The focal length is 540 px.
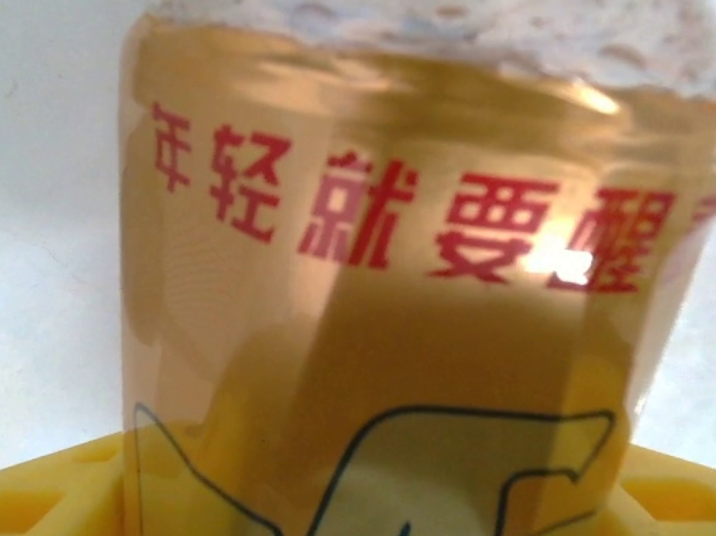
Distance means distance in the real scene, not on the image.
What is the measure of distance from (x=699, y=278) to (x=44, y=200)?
15.2 cm

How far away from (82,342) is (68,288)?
0.054 ft

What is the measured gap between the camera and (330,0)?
10.5 cm

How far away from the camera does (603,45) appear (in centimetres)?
10.0

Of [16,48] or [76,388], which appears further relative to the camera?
[76,388]

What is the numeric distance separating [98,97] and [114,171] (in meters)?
0.017

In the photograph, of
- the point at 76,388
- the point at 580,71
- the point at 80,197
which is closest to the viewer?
the point at 580,71

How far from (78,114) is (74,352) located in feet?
0.216

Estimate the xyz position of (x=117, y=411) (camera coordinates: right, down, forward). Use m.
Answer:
(-0.069, 0.041, 0.151)

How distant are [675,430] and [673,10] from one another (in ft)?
0.318

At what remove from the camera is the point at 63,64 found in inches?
4.44

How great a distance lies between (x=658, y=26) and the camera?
0.098 metres

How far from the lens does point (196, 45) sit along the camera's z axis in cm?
10.5

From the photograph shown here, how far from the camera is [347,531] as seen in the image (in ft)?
0.175

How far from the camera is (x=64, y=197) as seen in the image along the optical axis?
12.6cm

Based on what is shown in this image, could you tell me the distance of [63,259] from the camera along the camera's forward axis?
5.23 inches

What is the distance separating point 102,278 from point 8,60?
54mm

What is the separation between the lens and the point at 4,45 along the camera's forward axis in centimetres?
11.2

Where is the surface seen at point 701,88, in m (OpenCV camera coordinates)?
(0.065, -0.034, 0.102)

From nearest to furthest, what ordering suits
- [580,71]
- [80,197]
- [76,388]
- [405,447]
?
[405,447], [580,71], [80,197], [76,388]

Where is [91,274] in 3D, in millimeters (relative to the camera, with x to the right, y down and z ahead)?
(-68, 2, 134)

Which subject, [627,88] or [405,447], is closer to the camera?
[405,447]

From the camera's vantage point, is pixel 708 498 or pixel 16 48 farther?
pixel 16 48
